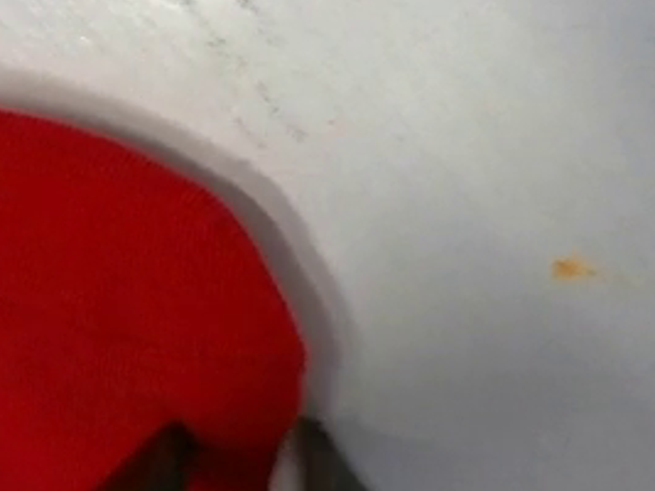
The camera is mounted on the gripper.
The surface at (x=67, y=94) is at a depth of 129 millimeters.
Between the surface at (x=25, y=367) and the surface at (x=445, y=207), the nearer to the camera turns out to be the surface at (x=445, y=207).
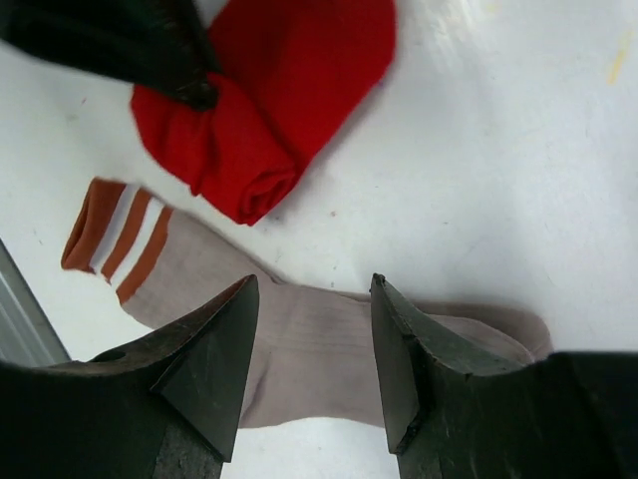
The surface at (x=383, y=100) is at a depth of 185 millimeters.
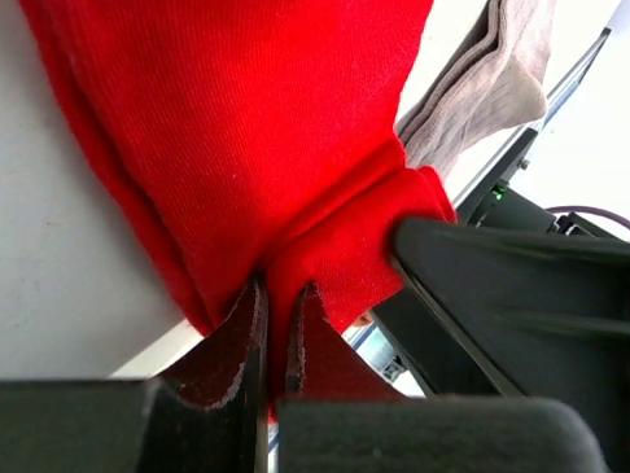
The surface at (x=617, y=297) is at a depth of 151 millimeters.
